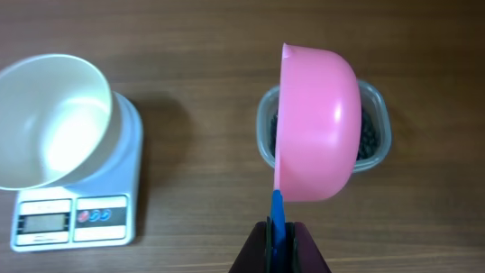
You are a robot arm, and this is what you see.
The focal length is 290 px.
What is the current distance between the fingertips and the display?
0.416 m.
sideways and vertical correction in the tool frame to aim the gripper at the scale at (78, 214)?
0.262 m left / 0.185 m down.
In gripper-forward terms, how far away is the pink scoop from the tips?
0.029 m.
